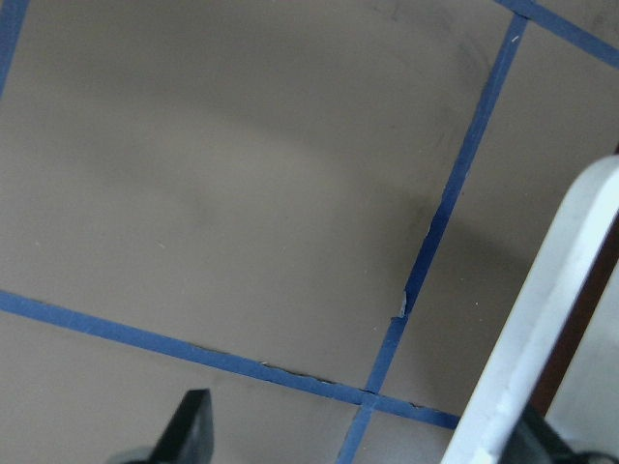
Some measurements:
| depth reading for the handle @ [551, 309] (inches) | 5 |
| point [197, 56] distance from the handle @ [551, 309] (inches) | 8 |
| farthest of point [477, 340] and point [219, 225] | point [477, 340] |
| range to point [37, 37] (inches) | 8 |
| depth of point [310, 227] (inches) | 10 |
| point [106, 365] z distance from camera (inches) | 9 |
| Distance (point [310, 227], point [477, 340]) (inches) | 5 |
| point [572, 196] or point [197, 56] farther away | point [197, 56] |
